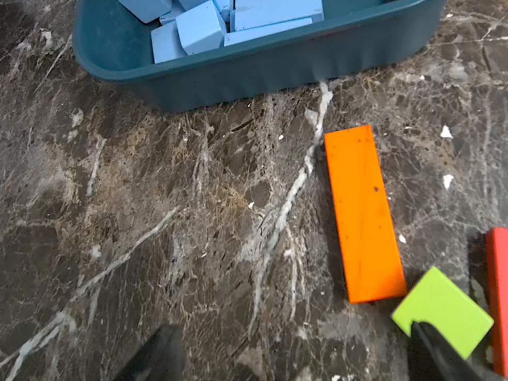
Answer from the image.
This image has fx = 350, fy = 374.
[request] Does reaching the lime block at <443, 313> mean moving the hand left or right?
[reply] right
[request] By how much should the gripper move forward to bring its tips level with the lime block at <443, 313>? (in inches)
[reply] 1.6
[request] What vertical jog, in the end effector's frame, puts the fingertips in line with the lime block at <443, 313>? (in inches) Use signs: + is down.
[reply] 1.6
